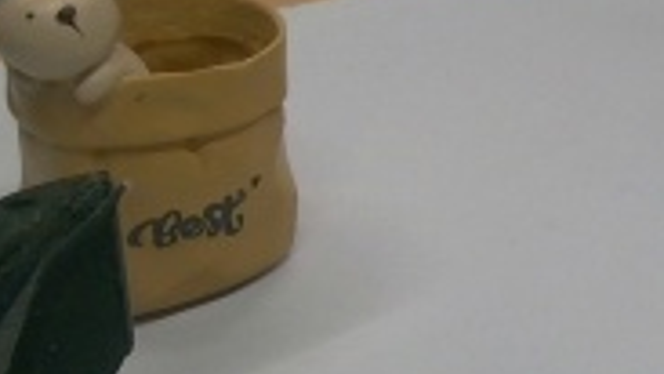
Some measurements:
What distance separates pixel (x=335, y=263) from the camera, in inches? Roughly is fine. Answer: Estimated at 10 in.
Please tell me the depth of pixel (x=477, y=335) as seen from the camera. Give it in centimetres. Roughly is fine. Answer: It's 23 cm away.
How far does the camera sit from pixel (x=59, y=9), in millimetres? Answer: Its depth is about 187 mm.
